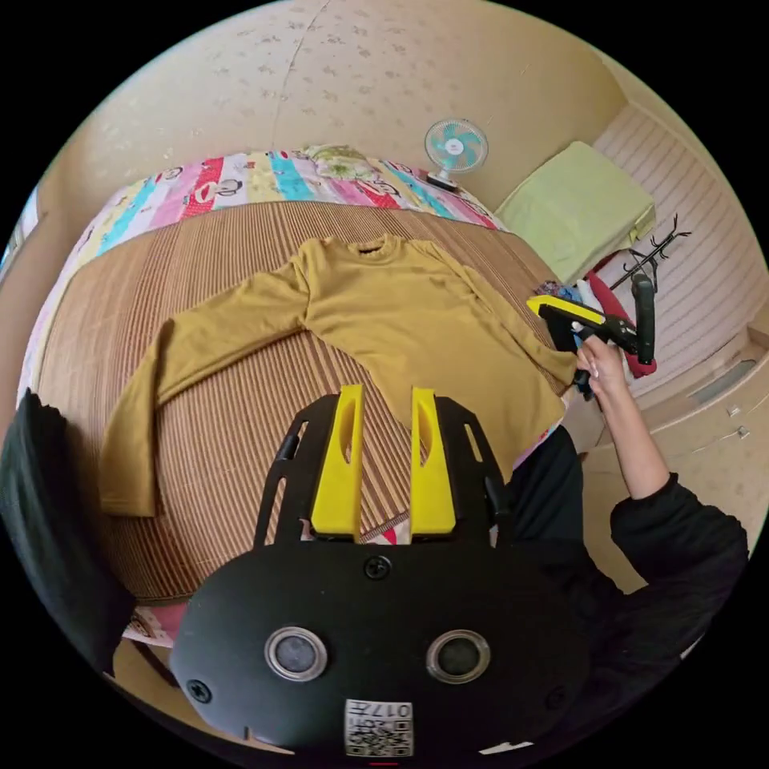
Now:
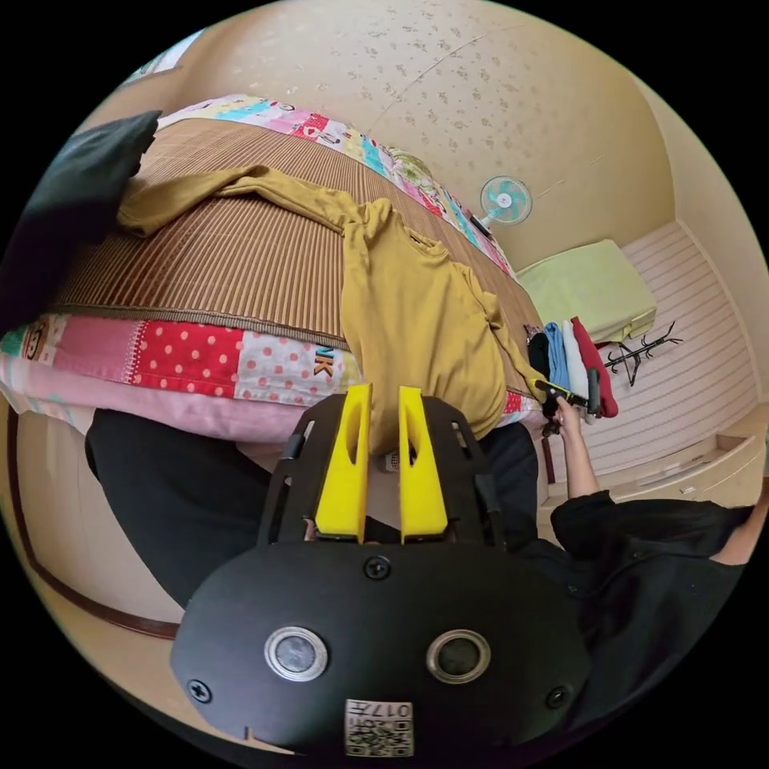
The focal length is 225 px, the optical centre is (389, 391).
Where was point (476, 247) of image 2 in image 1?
[448, 219]
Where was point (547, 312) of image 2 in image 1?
[546, 242]
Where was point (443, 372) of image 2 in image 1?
hidden
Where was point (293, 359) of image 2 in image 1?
hidden
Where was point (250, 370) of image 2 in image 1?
hidden
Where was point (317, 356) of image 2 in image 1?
hidden
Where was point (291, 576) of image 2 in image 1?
on the gripper
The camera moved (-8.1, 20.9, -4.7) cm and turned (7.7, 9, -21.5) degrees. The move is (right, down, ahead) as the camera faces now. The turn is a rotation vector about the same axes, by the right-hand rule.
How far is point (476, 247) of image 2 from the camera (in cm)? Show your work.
In image 1: (448, 219)
Lens distortion: too large to triangulate
Depth by eye ≈ 86.5 cm
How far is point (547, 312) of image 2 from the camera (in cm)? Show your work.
In image 1: (546, 242)
Lens distortion: too large to triangulate
Depth by eye ≈ 165.9 cm
